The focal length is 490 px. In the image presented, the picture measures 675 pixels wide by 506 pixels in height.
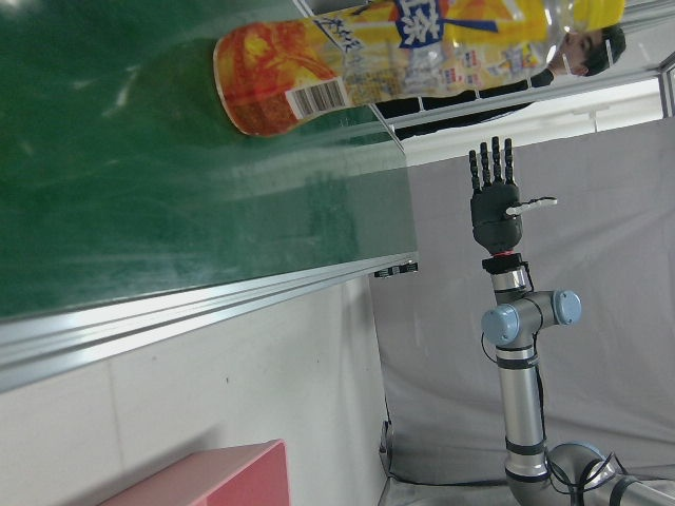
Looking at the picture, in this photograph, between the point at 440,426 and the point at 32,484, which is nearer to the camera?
the point at 32,484

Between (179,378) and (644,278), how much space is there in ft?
4.25

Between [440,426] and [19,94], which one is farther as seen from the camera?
[440,426]

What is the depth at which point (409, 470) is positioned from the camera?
1509mm

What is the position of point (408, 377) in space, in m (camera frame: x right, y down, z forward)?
(0.218, 0.392, 1.527)

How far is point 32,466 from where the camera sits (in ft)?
1.19

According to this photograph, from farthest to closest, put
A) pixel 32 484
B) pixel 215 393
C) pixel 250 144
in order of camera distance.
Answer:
pixel 215 393 > pixel 32 484 > pixel 250 144

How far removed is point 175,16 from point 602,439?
5.103 ft

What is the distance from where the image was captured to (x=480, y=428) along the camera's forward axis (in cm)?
146.4

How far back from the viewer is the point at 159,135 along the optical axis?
21.6cm

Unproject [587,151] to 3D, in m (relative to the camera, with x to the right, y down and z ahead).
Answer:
(0.699, -0.286, 1.365)

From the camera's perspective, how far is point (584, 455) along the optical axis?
1.04 meters

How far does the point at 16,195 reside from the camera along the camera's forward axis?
0.14 meters

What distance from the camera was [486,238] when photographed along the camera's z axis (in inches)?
43.14

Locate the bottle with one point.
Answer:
(401, 54)

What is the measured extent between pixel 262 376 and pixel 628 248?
1.12 metres

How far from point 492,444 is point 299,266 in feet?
4.30

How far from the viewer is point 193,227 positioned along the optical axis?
23.4cm
